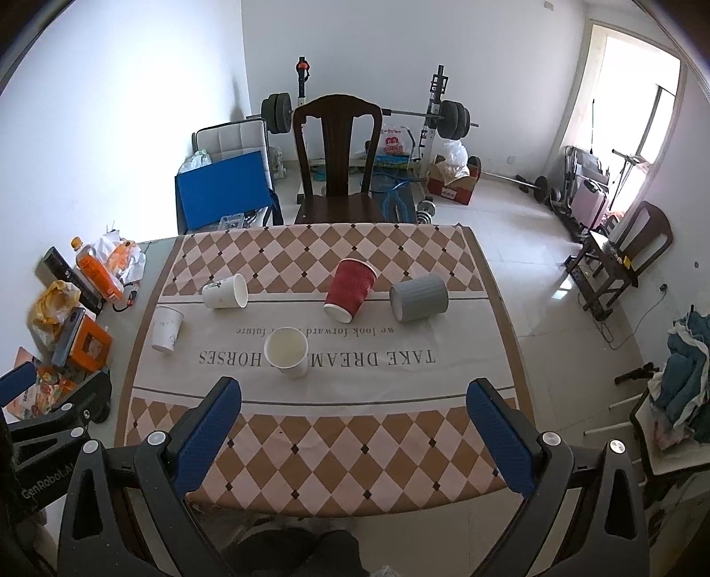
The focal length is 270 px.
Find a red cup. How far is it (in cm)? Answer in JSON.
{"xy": [353, 281], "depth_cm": 53.4}
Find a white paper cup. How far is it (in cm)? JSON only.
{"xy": [227, 293], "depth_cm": 52.4}
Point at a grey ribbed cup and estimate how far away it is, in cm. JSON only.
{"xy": [422, 297], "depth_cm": 51.2}
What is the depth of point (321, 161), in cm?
213.2
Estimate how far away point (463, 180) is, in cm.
187.2
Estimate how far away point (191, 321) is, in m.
0.55
